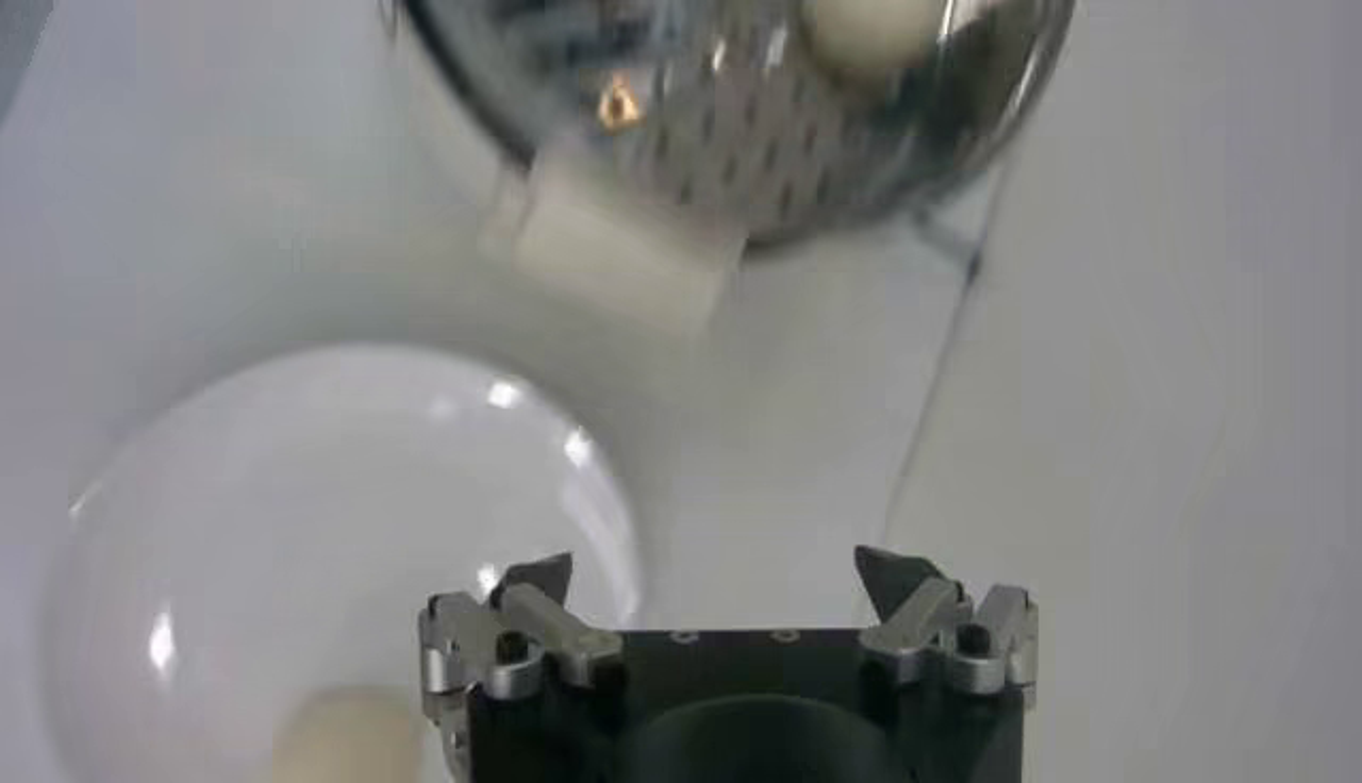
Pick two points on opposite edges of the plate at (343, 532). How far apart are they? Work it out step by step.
Real size ≈ 19.5 cm
Edges: (234, 375), (367, 684)
Size in the image = √((367 - 234)² + (684 - 375)²) = 336 px
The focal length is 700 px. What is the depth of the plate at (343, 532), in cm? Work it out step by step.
Distance from the camera = focal length × real size / size in the image = 700 × 19.5 / 336 = 40.6 cm
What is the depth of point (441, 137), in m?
0.397
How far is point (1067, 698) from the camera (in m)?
0.681
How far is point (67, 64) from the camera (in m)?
0.339
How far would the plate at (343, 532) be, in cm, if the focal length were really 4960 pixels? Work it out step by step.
Distance from the camera = focal length × real size / size in the image = 4960 × 19.5 / 336 = 287.9 cm
